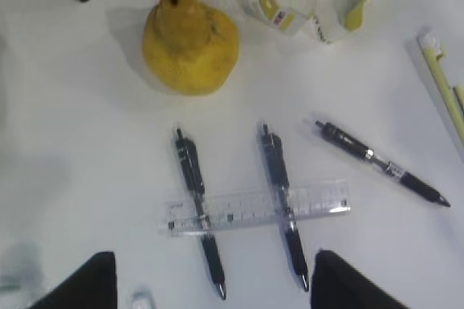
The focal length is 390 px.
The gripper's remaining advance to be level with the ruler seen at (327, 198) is 0.220 m.
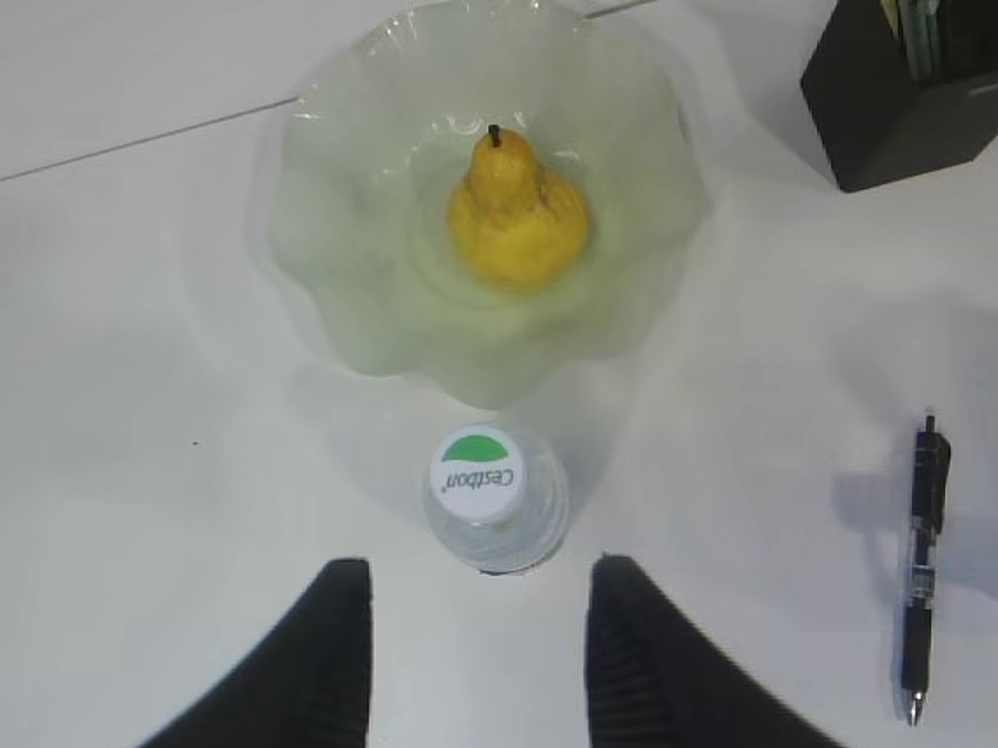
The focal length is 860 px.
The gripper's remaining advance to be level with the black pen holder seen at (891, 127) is 0.320 m.
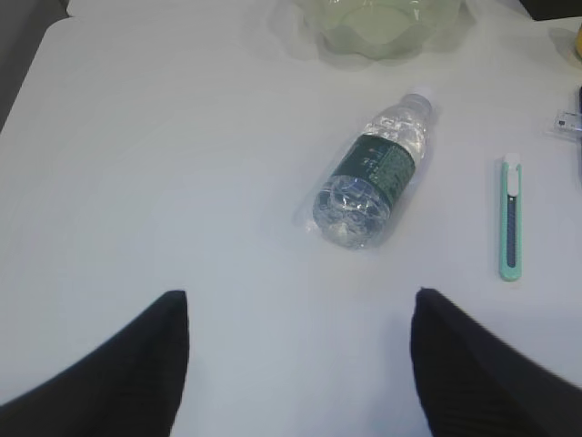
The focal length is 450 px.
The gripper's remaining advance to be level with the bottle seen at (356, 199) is 0.226 m.
